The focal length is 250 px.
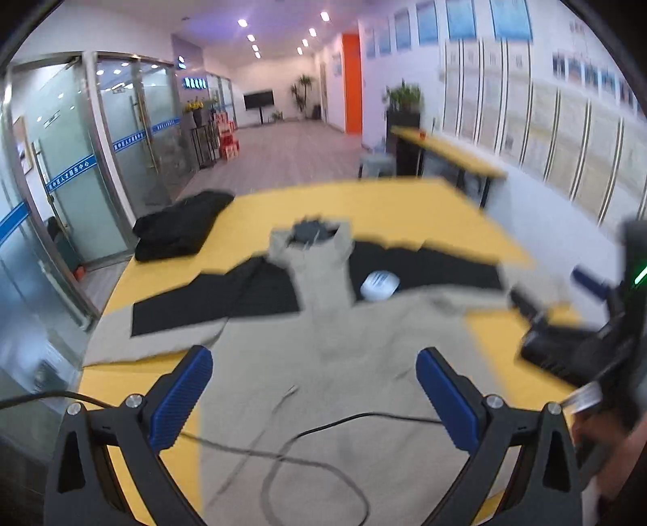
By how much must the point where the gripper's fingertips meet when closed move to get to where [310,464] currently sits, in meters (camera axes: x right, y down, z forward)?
(-0.007, 0.283, 0.196)

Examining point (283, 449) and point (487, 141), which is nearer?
point (283, 449)

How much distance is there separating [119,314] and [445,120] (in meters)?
2.756

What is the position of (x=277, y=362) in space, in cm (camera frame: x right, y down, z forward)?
(-7.6, 17.9, 47.8)

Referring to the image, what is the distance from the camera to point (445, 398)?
84 millimetres

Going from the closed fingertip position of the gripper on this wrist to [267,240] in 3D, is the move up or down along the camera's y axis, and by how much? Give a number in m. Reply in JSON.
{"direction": "up", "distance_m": 0.146}

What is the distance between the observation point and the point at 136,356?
48.5 cm

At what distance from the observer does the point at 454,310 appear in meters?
0.535

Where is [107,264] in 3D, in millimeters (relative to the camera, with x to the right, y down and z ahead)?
(-2267, -114, 1999)

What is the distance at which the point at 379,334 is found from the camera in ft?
1.645

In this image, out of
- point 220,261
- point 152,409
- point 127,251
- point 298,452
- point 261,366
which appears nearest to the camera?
point 152,409

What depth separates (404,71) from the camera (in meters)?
2.093

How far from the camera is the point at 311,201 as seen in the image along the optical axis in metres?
0.992

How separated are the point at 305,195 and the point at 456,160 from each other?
1.332 meters

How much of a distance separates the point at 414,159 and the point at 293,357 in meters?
2.628

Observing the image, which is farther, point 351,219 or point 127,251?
point 127,251

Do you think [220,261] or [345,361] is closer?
[345,361]

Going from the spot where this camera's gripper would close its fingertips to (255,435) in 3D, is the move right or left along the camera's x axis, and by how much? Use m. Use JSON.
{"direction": "left", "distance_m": 0.107}

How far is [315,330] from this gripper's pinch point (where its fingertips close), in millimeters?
396

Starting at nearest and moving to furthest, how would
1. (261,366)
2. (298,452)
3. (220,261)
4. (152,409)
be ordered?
1. (152,409)
2. (298,452)
3. (261,366)
4. (220,261)

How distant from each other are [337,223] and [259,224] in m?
0.296

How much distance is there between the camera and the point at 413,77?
2.002 m

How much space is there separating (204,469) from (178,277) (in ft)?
1.857

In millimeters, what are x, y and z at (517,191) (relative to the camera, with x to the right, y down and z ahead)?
(1442, -594, 1255)

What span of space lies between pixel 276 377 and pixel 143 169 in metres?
3.018

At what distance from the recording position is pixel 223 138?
13.079 feet

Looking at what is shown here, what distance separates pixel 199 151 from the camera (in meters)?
3.672
